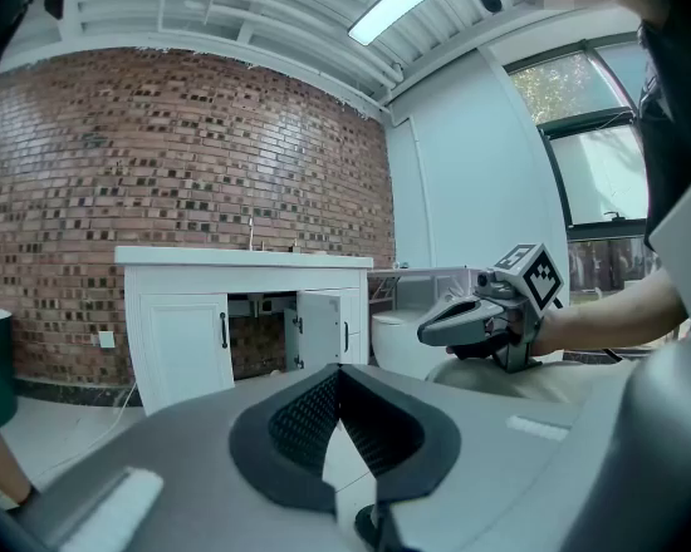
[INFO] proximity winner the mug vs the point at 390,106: not in view
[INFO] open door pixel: 318,329
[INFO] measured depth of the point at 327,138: 139.2 cm
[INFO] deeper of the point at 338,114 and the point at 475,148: the point at 338,114
